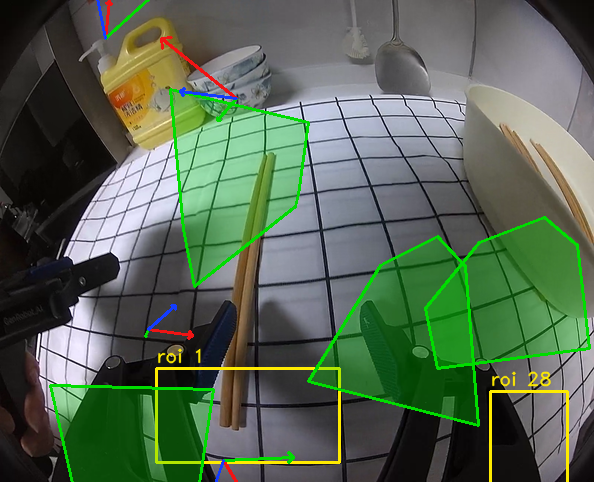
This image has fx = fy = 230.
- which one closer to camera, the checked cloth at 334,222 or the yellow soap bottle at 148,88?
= checked cloth
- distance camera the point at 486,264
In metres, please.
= 0.129
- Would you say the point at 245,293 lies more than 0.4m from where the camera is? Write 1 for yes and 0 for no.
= 0
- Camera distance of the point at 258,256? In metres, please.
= 0.162
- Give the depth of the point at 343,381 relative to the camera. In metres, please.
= 0.112
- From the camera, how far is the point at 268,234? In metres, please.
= 0.171
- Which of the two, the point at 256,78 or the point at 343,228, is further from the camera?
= point at 256,78
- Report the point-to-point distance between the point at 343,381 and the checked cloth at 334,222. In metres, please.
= 0.110
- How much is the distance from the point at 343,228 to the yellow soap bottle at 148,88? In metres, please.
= 0.341
